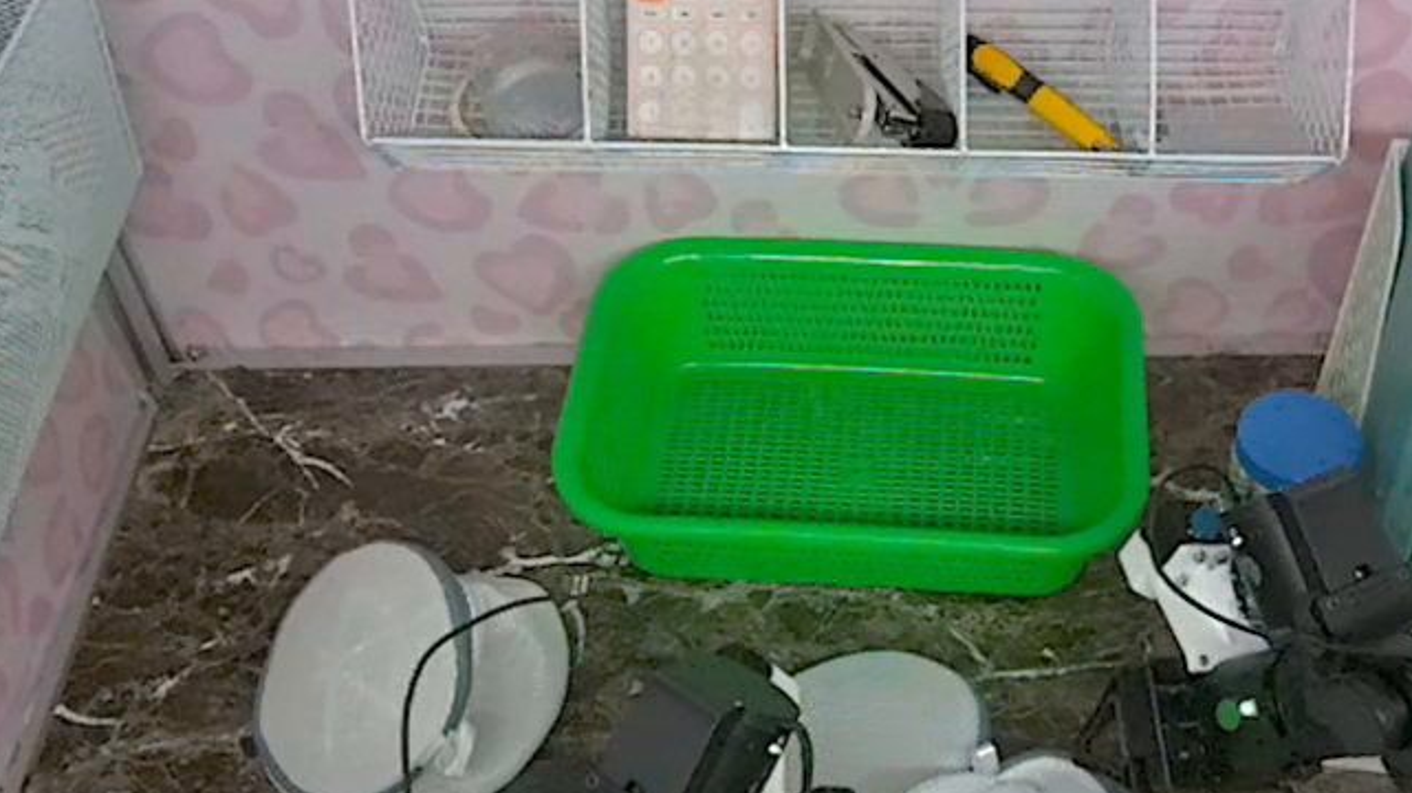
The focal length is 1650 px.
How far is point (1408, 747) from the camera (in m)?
0.661
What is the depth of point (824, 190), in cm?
116.8
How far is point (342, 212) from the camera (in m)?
1.181
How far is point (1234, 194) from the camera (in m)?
1.174
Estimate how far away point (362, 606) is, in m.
0.969
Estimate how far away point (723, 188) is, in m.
1.164
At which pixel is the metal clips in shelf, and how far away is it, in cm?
(917, 113), 93.3 cm
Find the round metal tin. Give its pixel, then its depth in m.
(523, 98), 0.947 m
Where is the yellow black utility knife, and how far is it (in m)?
(981, 58), 1.006 m
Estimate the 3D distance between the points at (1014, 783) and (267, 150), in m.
0.670
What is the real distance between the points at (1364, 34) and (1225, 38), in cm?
9.9
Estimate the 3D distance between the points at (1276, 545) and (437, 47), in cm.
62.5
